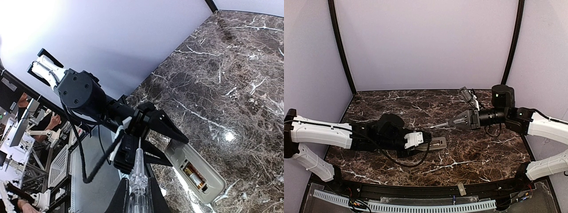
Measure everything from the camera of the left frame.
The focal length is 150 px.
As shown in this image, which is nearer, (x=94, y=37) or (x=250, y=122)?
(x=250, y=122)

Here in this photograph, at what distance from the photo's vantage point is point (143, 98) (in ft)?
2.188

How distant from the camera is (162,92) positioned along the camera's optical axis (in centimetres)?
59.1

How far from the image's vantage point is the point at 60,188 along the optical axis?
72.3 cm

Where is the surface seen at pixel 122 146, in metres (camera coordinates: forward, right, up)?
(0.182, -0.019, -0.048)

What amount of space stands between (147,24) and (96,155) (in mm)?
666

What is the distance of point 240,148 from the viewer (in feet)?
0.893

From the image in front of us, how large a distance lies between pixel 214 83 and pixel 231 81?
0.053 m

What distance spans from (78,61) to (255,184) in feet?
2.544

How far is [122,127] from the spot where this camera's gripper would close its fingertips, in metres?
0.129

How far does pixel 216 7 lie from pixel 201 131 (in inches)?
28.78

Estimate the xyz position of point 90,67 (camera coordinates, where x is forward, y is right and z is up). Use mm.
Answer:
(694, -227, 192)

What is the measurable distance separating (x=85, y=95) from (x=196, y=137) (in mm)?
302

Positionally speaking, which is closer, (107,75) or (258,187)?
(258,187)

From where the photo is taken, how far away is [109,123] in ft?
0.875

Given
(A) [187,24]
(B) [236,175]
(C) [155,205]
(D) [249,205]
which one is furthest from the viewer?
(A) [187,24]

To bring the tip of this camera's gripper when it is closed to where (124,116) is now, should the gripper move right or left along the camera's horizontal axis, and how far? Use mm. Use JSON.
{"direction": "left", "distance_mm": 23}

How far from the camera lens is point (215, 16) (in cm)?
60.7

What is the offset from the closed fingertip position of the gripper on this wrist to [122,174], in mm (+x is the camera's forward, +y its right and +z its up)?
(392, -52, -181)

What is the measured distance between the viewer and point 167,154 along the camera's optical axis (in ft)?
0.862

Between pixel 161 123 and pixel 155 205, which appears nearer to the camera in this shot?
pixel 155 205

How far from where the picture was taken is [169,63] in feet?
2.202

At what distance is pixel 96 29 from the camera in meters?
0.612

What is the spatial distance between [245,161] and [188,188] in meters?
0.145

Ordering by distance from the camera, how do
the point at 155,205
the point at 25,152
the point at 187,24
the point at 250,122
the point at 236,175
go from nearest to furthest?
1. the point at 155,205
2. the point at 236,175
3. the point at 250,122
4. the point at 187,24
5. the point at 25,152

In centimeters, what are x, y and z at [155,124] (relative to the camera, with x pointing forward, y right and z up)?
(23.4, 2.7, -2.6)

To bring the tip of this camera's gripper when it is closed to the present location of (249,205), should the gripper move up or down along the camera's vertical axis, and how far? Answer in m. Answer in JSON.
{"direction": "down", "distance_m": 0.135}
